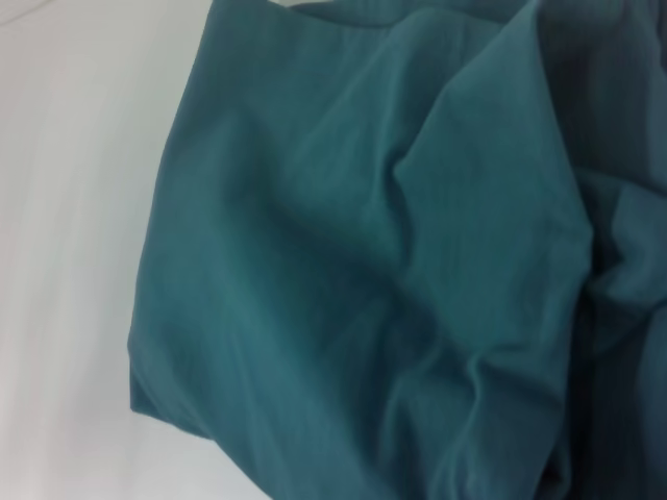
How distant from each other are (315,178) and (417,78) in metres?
0.07

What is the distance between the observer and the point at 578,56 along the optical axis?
0.25 m

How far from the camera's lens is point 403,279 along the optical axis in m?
0.28

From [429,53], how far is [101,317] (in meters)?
0.28

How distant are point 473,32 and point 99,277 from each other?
0.30m

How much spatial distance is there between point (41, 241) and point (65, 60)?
15.4 centimetres

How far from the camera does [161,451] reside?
365 millimetres

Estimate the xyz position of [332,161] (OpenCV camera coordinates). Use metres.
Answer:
(-0.003, -0.046, 0.316)

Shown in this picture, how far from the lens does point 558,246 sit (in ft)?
0.78

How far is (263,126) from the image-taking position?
0.35 m

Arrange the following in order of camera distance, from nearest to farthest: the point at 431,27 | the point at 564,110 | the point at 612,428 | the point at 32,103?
the point at 612,428 → the point at 564,110 → the point at 431,27 → the point at 32,103

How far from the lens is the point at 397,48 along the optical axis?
30.4 cm

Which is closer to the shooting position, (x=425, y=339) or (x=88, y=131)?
(x=425, y=339)

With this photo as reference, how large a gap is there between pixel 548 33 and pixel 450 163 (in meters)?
0.06

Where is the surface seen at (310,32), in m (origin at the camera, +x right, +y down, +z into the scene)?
(-0.016, -0.122, 0.350)

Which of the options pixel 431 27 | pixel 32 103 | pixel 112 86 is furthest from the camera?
pixel 32 103

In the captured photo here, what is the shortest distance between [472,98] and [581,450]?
14.6 cm

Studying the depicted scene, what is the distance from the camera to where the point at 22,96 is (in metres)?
0.57

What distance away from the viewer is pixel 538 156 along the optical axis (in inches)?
9.79

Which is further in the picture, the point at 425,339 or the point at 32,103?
the point at 32,103

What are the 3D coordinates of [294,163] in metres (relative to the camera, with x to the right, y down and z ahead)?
(-0.024, -0.048, 0.334)

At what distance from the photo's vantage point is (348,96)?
321 mm

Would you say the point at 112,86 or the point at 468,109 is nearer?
the point at 468,109
